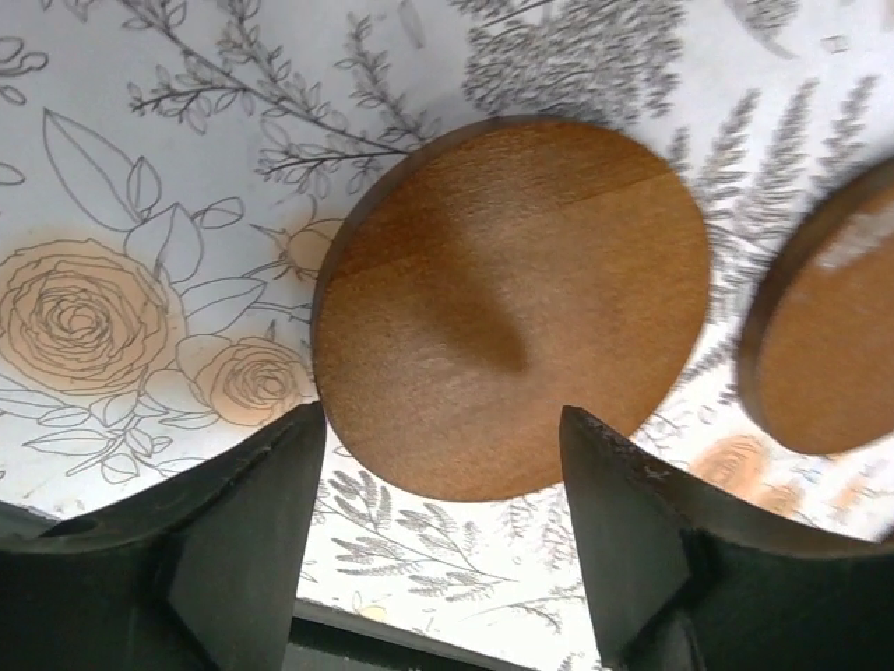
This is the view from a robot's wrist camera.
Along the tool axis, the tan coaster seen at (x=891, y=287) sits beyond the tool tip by 2.0 in.
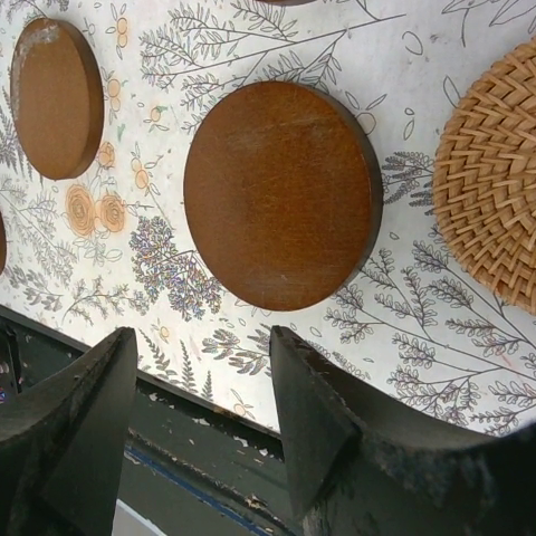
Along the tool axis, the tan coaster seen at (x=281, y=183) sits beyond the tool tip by 3.7 in.
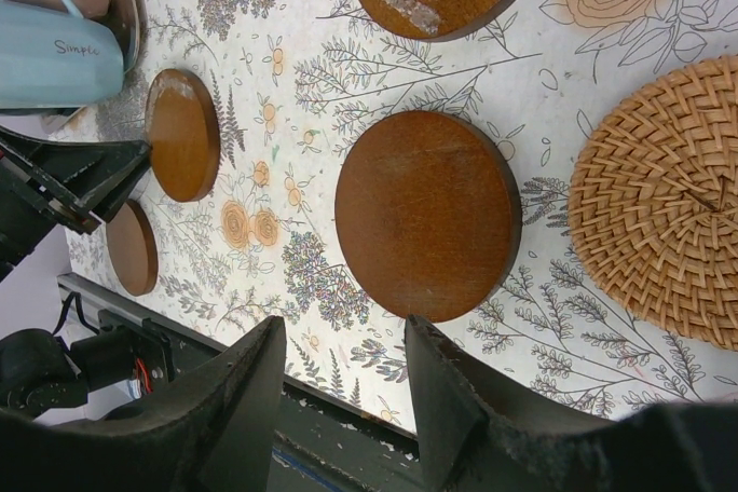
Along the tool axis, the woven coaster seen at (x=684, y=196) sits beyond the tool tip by 1.6 in.
